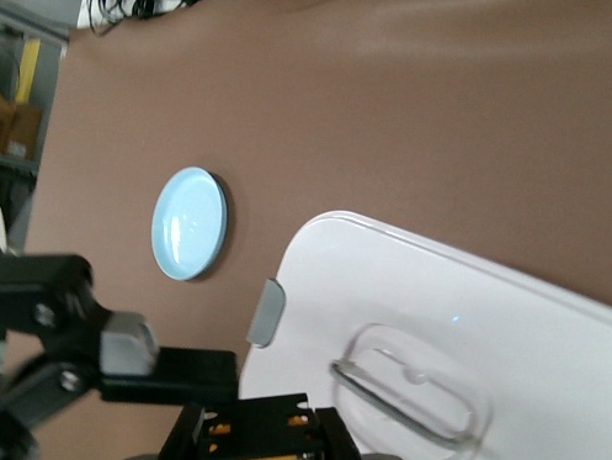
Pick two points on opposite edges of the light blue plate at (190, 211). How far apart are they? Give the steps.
Actual span ≈ 18.2 cm
Opposite edges: (189, 168), (189, 278)
Span in pixels = 278 - 168 = 110 px
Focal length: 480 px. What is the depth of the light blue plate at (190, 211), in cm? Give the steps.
Distance from the camera = focal length · actual span / span in pixels = 480 · 18.2 / 110 = 79.4 cm
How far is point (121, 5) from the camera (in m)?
1.012
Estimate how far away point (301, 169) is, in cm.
65.4
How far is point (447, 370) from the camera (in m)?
0.341
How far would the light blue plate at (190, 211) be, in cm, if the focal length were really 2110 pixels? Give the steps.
Distance from the camera = focal length · actual span / span in pixels = 2110 · 18.2 / 110 = 349.1 cm
